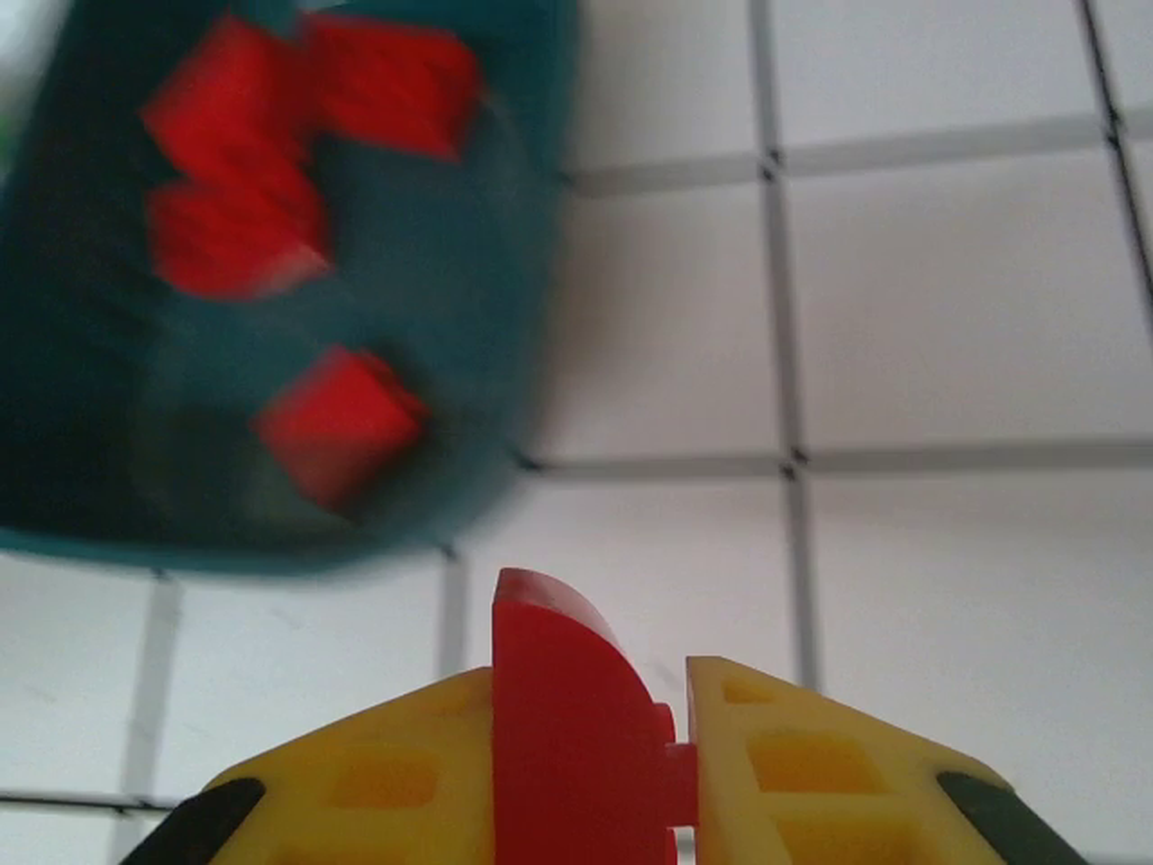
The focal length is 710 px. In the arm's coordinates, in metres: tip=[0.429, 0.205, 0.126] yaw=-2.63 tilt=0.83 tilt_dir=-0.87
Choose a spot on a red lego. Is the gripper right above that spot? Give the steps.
Red lego: at (568, 719)
Going straight down, the gripper lands at: (591, 702)
Offset right in the image ≈ 0.004 m
Offset up in the image ≈ -0.001 m
Image right, in the arm's axes = (cos(yaw), sin(yaw)) = (cos(-2.63), sin(-2.63)) = (-0.872, -0.490)
Image up, in the arm's axes = (-sin(yaw), cos(yaw)) = (0.490, -0.872)
Move = offset right * image right + offset up * image up = 0.004 * (-0.872, -0.490) + (-0.001) * (0.490, -0.872) = (-0.004, -0.001) m
Goal = tip + move = (0.429, 0.205) + (-0.004, -0.001) = (0.425, 0.204) m
Length of the move = sqrt((-0.004)^2 + (-0.001)^2) = 0.004 m
Lined up (within 0.02 m)? 0.004 < 0.02, so yes
